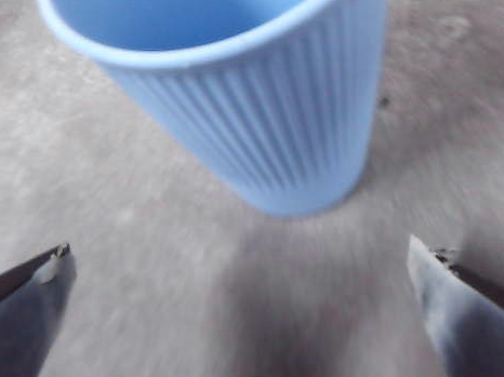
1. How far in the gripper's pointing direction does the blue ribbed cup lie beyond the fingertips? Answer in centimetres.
6.4
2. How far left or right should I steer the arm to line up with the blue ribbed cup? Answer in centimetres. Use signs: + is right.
-0.3
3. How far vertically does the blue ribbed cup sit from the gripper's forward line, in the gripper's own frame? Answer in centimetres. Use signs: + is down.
-5.8
